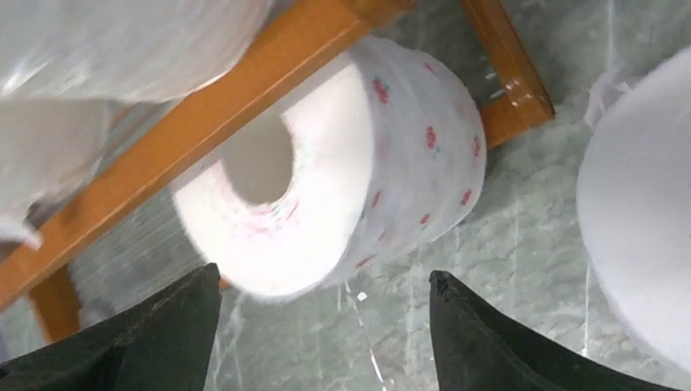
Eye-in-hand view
What is the distance between the camera and the point at (x=131, y=326)?
0.098 meters, roughly.

What is the distance between the camera and the point at (x=40, y=280)?
0.277 meters, roughly.

What is the distance between the camera and the point at (x=336, y=67)?
0.187 meters, roughly.

What is the distance between the camera and the point at (x=492, y=73)?
0.287 meters, roughly.

What is the distance between the camera and the point at (x=432, y=133)?
0.224 meters, roughly.

